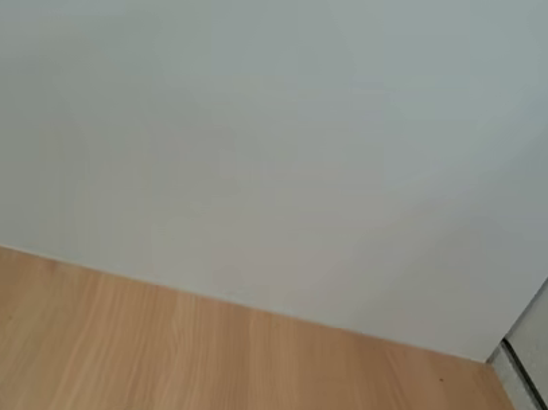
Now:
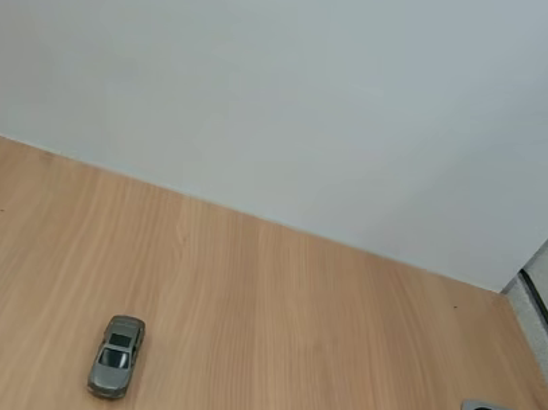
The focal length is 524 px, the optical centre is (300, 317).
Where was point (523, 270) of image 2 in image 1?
[505, 340]
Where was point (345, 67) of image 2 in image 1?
[318, 173]
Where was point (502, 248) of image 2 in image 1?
[482, 320]
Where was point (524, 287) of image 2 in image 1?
[507, 355]
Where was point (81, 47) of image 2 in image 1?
[82, 171]
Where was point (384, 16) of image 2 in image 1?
[349, 130]
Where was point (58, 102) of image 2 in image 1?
[62, 217]
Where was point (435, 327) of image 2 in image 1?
[422, 401]
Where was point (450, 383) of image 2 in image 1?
out of view
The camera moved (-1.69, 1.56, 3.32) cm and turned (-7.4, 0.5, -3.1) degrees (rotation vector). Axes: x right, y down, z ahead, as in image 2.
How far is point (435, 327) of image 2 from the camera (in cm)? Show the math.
In image 1: (422, 401)
Lens distortion: small
Without the rotation = (422, 401) rotated by (7.4, -0.5, 3.1) degrees = (413, 339)
Parallax in x = 413 − 435 = -22 px
Pixels from centre = 413 − 300 = 113 px
Depth = (focal length × move right − pixels from centre × move ahead) / parallax = (524 × (-1.69) − 113 × 3.32) / (-22) = (-885.56 − 375.16) / (-22) = -1260.72 / (-22) = 57.3 cm
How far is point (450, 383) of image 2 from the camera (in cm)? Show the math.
In image 1: out of view, so can't triangulate
Depth ≈ 51.2 cm
